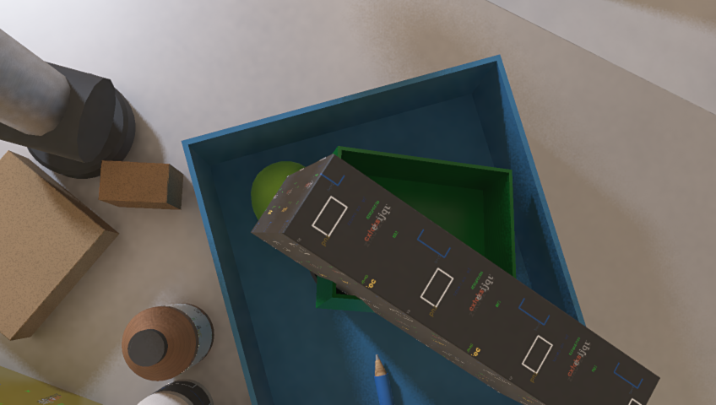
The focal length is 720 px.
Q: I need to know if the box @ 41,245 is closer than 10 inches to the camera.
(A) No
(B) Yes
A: A
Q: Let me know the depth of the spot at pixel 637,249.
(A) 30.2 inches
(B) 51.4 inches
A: A
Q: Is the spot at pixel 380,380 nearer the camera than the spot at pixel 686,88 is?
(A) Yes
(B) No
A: A
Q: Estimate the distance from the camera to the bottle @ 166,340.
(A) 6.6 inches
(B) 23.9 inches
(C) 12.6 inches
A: B
